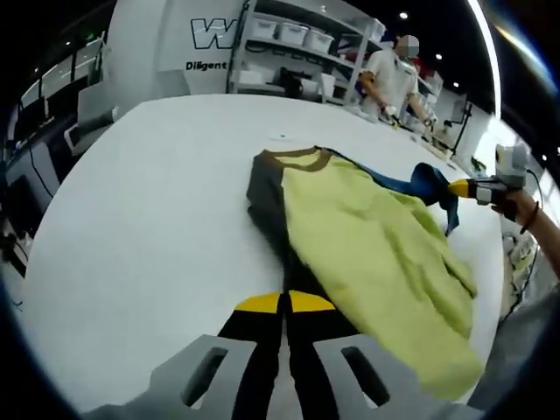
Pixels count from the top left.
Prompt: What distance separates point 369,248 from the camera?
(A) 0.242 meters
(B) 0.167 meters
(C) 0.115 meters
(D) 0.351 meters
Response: (B) 0.167 meters

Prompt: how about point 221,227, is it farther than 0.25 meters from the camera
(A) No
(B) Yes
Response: (A) No

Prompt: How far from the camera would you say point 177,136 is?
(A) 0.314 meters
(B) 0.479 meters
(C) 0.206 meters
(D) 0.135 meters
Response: (A) 0.314 meters

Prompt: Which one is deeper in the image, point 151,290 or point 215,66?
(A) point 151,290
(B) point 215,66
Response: (B) point 215,66

